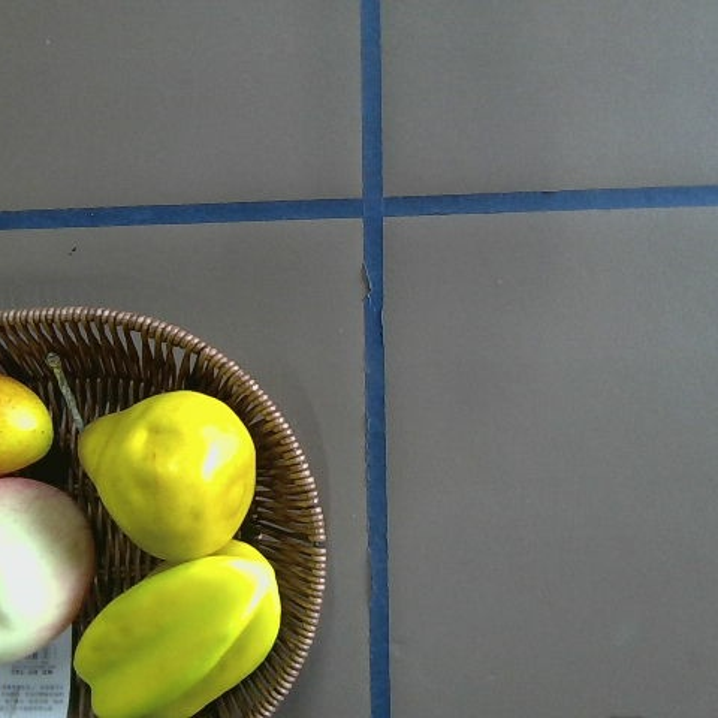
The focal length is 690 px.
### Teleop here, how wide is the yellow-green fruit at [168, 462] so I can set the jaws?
~6.6 centimeters

